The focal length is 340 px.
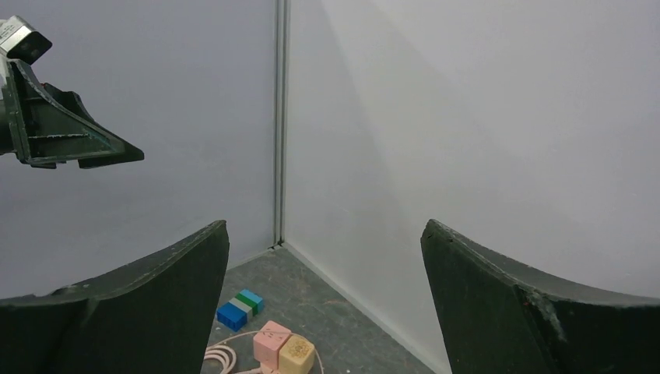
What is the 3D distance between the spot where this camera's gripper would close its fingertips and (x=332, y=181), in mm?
765

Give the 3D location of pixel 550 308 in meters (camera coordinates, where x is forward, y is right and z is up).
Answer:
(0.063, 0.042, -0.023)

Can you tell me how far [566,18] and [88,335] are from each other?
613 millimetres

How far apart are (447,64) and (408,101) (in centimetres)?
10.6

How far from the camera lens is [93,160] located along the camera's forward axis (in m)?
0.443

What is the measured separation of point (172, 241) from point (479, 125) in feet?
2.699

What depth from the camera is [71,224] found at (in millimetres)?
756

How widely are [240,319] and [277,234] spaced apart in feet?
1.310

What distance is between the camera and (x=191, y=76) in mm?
807

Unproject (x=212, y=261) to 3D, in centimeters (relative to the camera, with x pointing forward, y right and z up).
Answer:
(12.7, -4.4, -2.8)

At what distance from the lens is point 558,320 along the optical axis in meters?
0.061

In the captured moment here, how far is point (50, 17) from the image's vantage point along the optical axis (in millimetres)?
611

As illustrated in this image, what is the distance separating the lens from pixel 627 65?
42.9 cm

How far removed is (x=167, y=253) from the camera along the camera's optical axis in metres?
0.102

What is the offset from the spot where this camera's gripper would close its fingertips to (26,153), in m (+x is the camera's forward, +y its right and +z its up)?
(0.172, -0.289, 0.050)

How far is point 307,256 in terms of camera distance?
1071 millimetres

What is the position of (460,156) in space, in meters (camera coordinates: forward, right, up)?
(0.625, 0.246, 0.059)

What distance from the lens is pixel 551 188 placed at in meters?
0.521

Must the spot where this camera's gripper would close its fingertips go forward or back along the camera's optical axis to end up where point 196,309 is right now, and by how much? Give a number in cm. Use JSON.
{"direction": "back", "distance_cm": 3.8}

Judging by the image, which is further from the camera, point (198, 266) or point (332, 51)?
point (332, 51)

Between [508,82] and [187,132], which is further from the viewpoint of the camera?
[187,132]

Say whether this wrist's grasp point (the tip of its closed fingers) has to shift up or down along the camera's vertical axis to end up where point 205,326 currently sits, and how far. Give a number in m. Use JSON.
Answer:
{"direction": "down", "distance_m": 0.033}

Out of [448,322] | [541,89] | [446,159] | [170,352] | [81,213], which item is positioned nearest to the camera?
[170,352]

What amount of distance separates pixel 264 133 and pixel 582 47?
0.765m

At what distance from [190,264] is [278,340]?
2.123 feet

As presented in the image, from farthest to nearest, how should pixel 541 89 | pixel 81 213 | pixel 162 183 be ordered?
pixel 162 183 → pixel 81 213 → pixel 541 89

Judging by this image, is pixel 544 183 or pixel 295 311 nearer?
pixel 544 183
